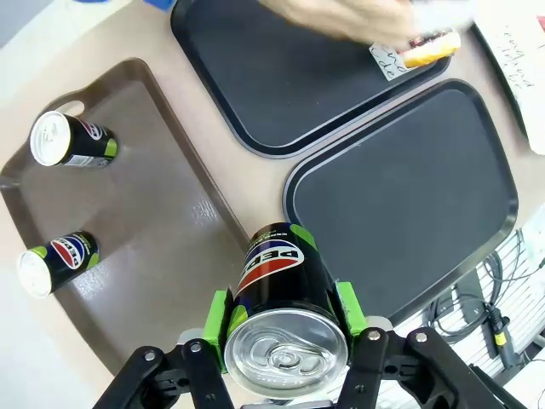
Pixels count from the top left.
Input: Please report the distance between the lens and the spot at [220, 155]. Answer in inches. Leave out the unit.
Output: 14.2
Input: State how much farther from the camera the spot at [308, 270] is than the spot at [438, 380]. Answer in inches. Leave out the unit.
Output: 2.4
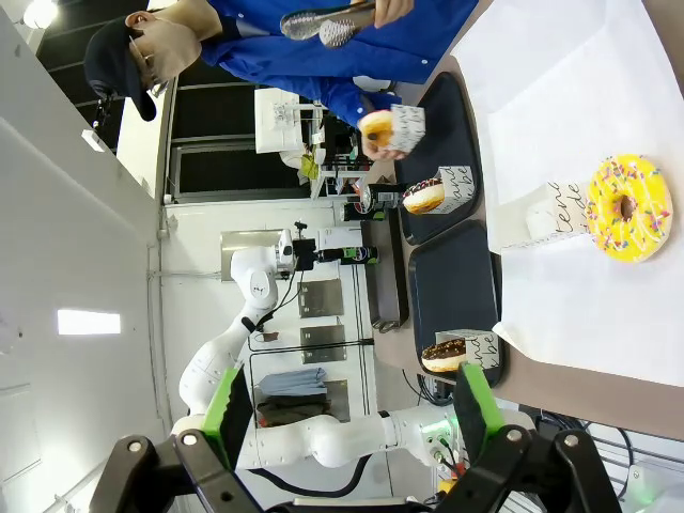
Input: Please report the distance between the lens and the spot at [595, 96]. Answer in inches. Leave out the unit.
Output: 12.0
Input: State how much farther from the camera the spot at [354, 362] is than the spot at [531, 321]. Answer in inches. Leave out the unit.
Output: 124.2
